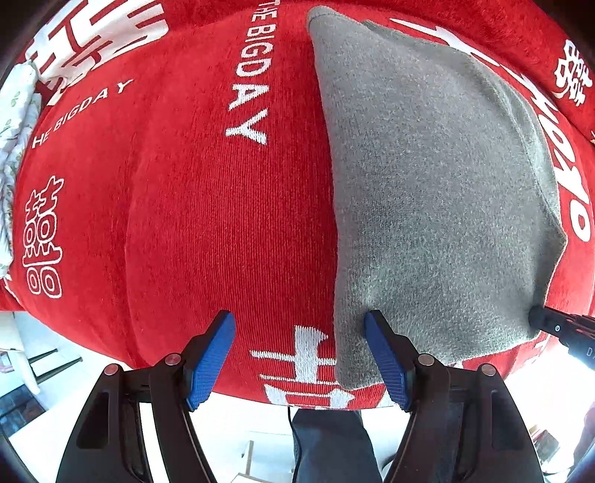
whats closer to the camera the point at (469, 310) or the point at (237, 440)
a) the point at (469, 310)
b) the point at (237, 440)
a)
How far off is the point at (237, 440) from the point at (137, 149)?
a) 2363 millimeters
b) 225 millimeters
c) 1079 millimeters
d) 493 millimeters
c)
How far back from the lens is the point at (491, 321)?
a) 183 millimeters
b) 102 millimeters
b)
